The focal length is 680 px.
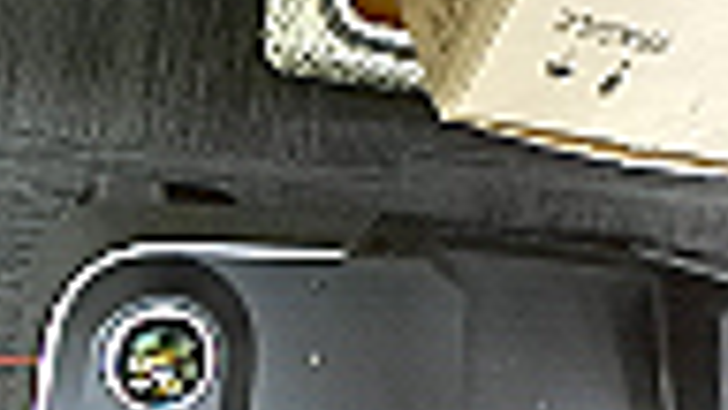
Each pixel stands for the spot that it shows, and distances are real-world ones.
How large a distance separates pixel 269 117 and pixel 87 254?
0.31m

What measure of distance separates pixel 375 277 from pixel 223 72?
308 mm

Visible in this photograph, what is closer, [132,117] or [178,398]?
[178,398]

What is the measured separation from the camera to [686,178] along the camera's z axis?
814mm

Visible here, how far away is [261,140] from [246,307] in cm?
29.6

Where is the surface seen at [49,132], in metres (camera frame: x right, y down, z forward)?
(-0.269, -0.062, 0.562)

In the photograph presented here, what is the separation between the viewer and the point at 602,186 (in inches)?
30.39

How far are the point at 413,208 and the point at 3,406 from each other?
0.41 m

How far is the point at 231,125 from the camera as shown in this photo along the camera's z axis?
0.62 meters

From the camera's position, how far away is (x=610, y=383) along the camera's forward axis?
19.11 inches

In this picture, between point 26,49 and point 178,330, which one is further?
point 26,49

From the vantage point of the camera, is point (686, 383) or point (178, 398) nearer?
point (178, 398)

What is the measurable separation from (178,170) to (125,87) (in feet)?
0.28

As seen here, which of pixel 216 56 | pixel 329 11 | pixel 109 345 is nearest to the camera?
pixel 109 345

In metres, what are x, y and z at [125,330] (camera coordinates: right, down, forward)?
(-0.116, 0.061, 0.325)

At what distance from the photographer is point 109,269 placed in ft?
1.10

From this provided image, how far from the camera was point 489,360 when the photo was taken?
453mm

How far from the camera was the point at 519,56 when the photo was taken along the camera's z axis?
0.40m

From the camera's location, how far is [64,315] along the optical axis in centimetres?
32.7

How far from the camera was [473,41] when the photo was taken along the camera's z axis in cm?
39.2

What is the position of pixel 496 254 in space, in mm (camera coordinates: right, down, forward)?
(90, 34, 477)

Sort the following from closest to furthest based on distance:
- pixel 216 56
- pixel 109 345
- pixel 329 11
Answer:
1. pixel 109 345
2. pixel 329 11
3. pixel 216 56

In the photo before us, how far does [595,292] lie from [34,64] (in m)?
0.48
